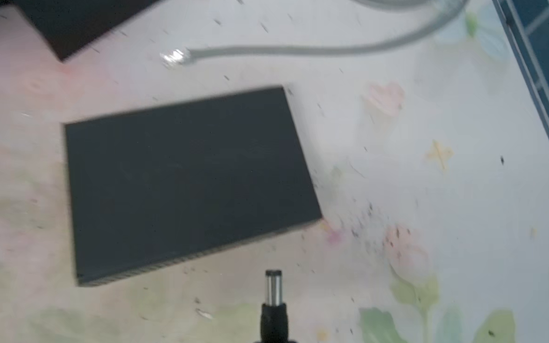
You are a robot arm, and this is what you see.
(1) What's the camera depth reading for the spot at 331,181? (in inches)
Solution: 10.2 inches
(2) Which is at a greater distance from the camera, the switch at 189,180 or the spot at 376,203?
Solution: The spot at 376,203
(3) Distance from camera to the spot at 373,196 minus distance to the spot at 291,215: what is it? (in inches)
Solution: 1.6 inches
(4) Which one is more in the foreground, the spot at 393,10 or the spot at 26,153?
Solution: The spot at 26,153
